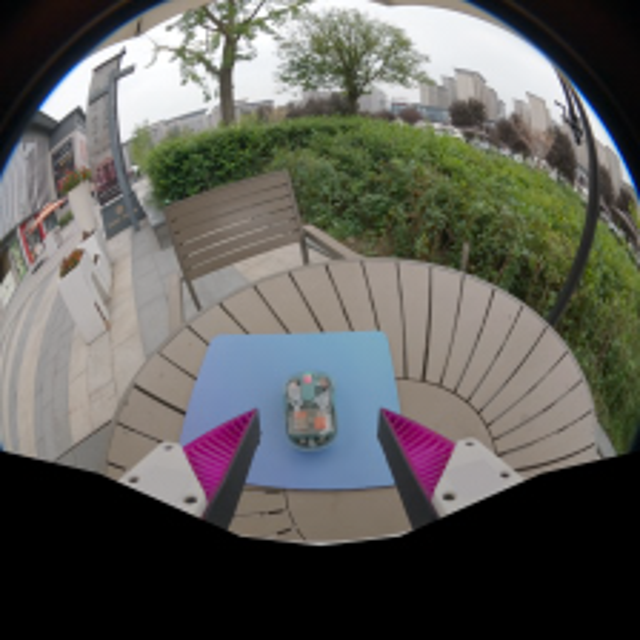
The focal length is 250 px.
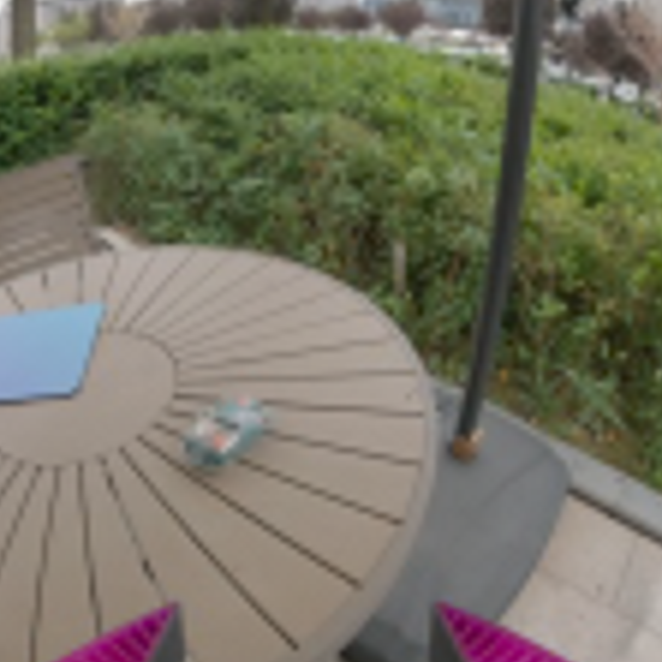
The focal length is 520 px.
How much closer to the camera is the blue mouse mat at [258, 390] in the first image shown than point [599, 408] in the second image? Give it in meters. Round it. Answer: 1.20
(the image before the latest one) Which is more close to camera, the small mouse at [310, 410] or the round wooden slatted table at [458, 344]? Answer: small mouse
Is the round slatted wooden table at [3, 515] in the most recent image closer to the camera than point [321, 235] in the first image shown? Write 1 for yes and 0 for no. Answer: 1
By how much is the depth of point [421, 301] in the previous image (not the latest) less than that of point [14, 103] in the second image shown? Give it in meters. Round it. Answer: 2.48
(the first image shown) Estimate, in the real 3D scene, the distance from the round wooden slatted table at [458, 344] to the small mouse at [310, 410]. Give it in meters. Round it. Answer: 0.24
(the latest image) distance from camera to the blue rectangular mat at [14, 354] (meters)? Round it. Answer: 0.62
